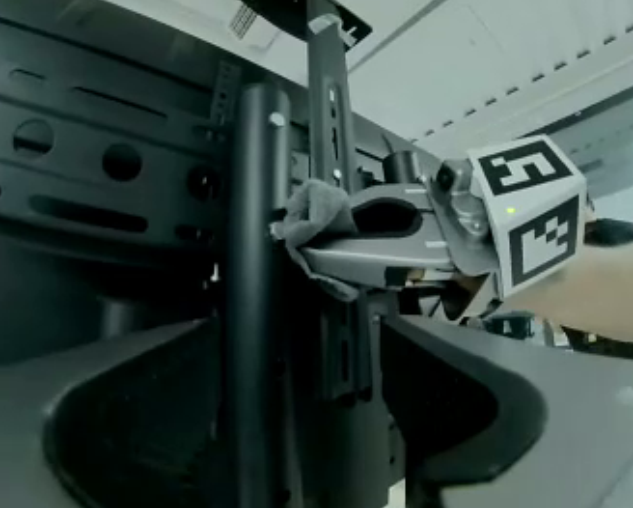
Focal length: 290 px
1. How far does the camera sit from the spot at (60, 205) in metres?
0.157 metres.
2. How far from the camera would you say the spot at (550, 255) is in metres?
0.168 metres.
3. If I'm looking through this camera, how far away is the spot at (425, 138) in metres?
3.116 metres.
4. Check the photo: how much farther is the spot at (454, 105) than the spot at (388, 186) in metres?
2.245 metres.
